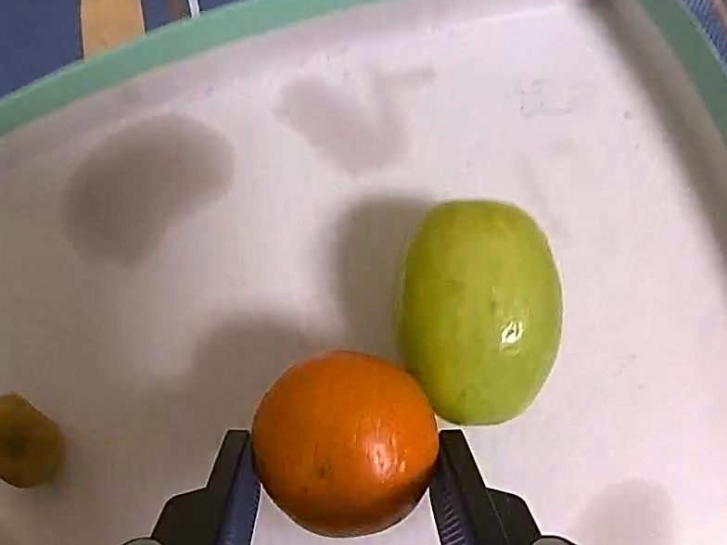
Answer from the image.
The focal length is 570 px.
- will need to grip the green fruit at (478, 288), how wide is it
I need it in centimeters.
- 3.6 centimeters
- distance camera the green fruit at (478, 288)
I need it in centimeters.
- 11.3 centimeters
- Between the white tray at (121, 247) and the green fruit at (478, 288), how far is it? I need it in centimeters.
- 11.1 centimeters
